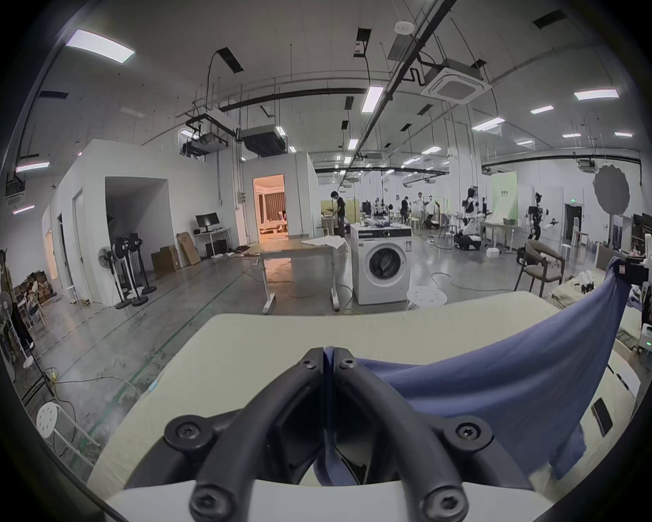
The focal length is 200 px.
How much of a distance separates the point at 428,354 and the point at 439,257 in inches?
150.86

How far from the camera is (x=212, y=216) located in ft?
17.080

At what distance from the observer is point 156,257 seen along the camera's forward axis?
397.6cm

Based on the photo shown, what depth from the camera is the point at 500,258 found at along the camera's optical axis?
341.9cm

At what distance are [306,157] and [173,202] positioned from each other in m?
4.469

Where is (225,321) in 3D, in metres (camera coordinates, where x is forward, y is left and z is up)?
(0.899, 0.513, -0.308)

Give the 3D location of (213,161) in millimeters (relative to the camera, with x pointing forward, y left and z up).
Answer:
(5393, 3737, 3307)

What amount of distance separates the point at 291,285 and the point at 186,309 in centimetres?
158.0

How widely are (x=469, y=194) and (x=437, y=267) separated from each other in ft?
8.371

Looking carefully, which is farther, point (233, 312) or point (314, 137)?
point (314, 137)

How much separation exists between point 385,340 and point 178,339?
201.8 centimetres

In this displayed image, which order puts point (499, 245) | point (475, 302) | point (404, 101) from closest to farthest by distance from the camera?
point (475, 302) → point (499, 245) → point (404, 101)

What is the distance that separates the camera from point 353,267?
2.312m

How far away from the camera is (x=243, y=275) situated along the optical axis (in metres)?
3.484

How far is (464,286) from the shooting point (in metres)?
2.356

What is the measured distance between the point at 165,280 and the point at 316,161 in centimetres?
784.0

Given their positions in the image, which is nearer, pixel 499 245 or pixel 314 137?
pixel 499 245

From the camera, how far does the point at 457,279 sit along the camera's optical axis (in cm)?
260.9

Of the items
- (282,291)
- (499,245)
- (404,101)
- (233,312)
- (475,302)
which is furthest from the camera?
(404,101)

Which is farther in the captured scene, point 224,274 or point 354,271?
point 224,274

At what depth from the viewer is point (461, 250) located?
4245 mm

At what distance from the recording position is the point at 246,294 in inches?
104.74

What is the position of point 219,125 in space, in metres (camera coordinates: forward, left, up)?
(3.819, 2.736, 3.486)
